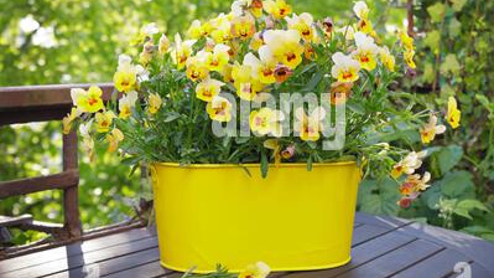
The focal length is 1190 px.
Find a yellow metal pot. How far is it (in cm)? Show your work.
Position in the image: (255, 215)
Edges: (156, 217), (352, 215)
Size in the image = sqrt((352 - 156)**2 + (217 - 215)**2) = 196 px
Actual size ~ 25.6 cm
Distance = focal length * actual size / size in the image = 1190 * 25.6 / 196 = 155.4 cm
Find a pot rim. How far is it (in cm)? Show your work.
Position in the image: (258, 165)
Edges: (154, 165), (354, 163)
Size in the image = sqrt((354 - 154)**2 + (165 - 163)**2) = 200 px
Actual size ~ 26.4 cm
Distance = focal length * actual size / size in the image = 1190 * 26.4 / 200 = 157.1 cm
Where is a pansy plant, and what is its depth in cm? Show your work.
Position in the image: (256, 94)
Edges: (74, 91), (453, 102)
Size in the image = sqrt((453 - 74)**2 + (102 - 91)**2) = 379 px
Actual size ~ 49.3 cm
Distance = focal length * actual size / size in the image = 1190 * 49.3 / 379 = 154.8 cm
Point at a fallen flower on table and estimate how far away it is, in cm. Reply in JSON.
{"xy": [224, 276], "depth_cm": 154.2}
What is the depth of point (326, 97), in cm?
150.5
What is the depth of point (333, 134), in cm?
153.4
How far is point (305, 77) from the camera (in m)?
1.553
